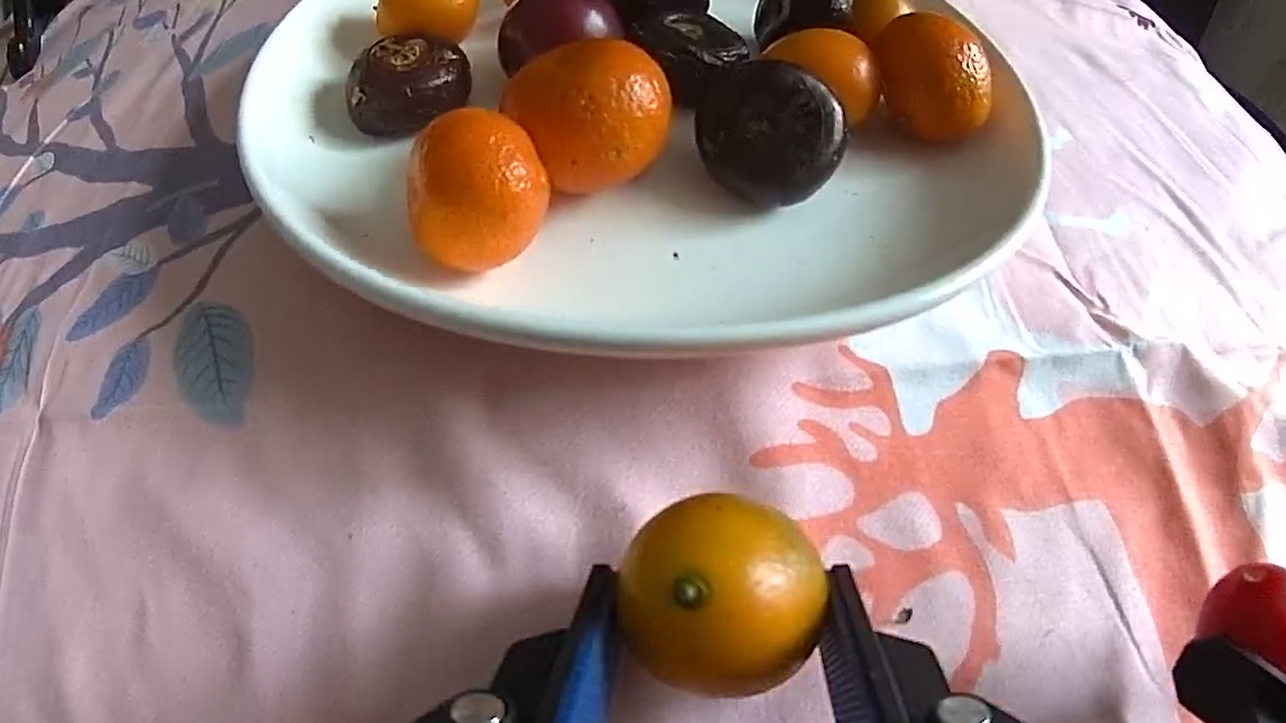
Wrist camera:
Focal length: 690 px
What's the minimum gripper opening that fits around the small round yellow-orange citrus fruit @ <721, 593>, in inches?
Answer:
about 1.3 in
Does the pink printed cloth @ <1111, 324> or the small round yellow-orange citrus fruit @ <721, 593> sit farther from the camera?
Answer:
the pink printed cloth
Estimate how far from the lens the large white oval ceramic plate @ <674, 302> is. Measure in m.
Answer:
about 0.165 m
